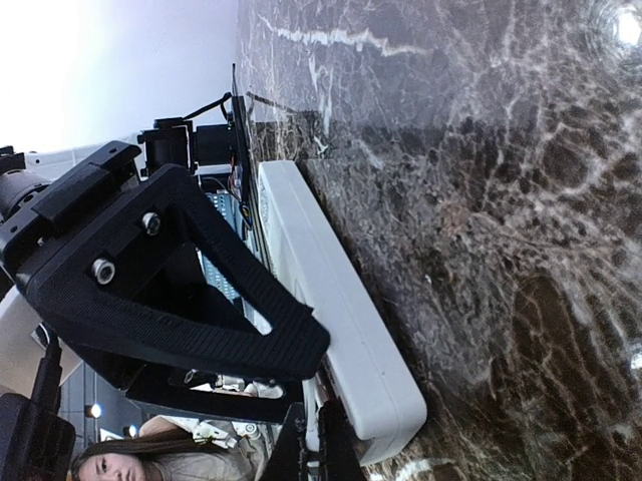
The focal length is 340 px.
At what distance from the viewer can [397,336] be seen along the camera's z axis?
94mm

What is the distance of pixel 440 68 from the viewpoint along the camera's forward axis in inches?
2.43

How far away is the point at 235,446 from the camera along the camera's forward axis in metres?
0.892

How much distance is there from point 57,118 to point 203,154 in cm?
39.6

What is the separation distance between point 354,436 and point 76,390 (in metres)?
5.001

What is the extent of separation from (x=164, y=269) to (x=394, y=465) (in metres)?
0.113

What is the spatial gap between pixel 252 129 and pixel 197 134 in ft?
0.467

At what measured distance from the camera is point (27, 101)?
1.634 ft

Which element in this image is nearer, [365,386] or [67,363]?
[365,386]

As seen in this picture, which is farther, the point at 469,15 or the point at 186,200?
the point at 186,200

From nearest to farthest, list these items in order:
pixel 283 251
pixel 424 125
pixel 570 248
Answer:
pixel 570 248 < pixel 424 125 < pixel 283 251

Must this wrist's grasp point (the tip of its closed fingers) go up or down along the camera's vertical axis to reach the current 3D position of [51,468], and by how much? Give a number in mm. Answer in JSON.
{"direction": "down", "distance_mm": 25}

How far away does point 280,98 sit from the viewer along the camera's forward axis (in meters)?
0.211

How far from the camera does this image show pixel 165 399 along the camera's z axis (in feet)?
0.384

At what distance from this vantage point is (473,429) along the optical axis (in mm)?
61

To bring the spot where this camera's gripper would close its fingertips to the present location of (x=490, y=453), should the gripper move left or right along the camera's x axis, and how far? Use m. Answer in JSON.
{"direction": "right", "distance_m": 0.037}

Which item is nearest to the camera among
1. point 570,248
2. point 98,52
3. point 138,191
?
point 570,248

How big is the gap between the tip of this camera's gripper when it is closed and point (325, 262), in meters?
0.050

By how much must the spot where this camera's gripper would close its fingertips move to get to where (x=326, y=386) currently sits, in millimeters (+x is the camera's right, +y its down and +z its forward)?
(4, -11, -1)

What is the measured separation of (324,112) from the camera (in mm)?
134

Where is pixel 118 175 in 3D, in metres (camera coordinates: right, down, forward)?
(-0.066, -0.023, 0.104)

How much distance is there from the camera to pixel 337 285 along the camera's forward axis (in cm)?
10.7

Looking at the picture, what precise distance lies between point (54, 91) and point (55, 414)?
697 millimetres

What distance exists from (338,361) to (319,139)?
95 millimetres

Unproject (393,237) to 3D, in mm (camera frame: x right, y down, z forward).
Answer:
(22, -1, 92)

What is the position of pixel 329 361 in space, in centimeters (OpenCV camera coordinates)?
(0.5, 3.2, 8.8)

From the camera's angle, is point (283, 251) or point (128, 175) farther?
point (283, 251)
